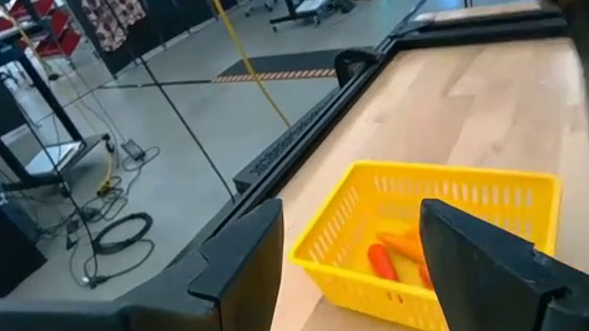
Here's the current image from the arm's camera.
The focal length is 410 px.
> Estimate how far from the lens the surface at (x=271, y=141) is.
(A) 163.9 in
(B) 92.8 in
(B)
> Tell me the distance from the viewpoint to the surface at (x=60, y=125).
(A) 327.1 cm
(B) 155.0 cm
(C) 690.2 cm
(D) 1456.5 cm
(A)
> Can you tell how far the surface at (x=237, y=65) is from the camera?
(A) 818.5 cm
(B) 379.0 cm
(B)
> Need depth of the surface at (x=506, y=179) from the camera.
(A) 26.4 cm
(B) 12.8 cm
(A)
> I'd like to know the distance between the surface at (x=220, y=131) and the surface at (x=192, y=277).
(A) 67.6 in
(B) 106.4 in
(B)
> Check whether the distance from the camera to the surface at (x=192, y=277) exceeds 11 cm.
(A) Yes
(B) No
(B)
